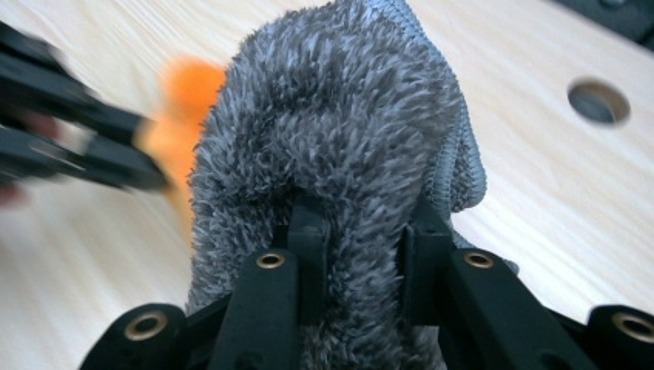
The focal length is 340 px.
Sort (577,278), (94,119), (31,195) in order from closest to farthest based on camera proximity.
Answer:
(94,119), (577,278), (31,195)

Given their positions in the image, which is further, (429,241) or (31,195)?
(31,195)

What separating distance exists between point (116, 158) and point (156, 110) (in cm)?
15.3

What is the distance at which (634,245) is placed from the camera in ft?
0.76

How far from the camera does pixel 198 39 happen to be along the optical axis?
0.31m

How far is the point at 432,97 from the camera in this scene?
80 millimetres

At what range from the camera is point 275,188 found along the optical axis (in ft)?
0.29

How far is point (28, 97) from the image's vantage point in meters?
0.14

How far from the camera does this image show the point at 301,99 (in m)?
0.08

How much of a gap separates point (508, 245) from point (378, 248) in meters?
0.19

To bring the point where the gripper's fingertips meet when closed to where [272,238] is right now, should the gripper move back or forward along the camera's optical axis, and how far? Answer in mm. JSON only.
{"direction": "back", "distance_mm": 21}

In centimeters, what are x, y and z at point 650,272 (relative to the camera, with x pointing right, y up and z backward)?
(21.8, -5.8, -22.4)

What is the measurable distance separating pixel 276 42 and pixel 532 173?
0.799 ft

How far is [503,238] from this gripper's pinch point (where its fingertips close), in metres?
0.17

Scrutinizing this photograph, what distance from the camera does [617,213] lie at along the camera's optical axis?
0.789ft

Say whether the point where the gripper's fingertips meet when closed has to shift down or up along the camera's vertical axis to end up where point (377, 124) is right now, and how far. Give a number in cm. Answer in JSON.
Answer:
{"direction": "up", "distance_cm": 2.3}

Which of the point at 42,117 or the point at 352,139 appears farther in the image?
the point at 42,117

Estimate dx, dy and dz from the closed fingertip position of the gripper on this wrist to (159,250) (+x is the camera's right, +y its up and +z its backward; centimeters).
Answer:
(-12.3, -3.6, -11.6)

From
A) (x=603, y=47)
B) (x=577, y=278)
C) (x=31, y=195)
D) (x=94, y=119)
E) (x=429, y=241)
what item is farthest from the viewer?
(x=603, y=47)

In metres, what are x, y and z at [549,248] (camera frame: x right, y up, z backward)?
(0.155, -0.044, -0.230)

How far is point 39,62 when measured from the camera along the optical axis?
0.473 feet

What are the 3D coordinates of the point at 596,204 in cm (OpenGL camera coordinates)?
(19.9, -1.3, -24.3)

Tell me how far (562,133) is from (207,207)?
28.9 centimetres

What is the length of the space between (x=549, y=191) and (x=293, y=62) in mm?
245

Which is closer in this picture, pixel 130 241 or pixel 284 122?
pixel 284 122

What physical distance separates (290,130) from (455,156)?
5.1 centimetres

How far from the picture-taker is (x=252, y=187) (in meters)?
0.09
